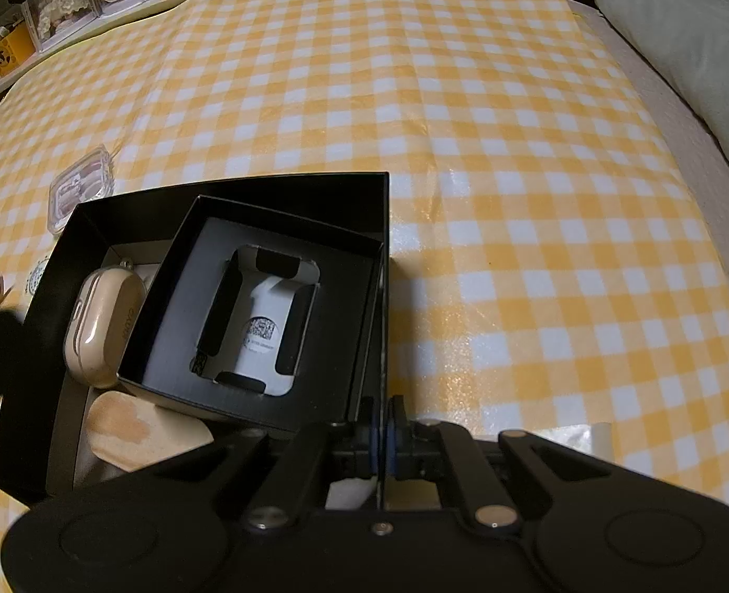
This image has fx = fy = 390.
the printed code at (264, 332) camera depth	19 cm
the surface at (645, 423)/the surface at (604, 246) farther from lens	The surface at (604, 246)
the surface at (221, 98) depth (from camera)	32 cm
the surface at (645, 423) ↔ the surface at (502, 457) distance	16 cm
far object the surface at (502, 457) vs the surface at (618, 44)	The surface at (618, 44)
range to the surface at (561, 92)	30 cm
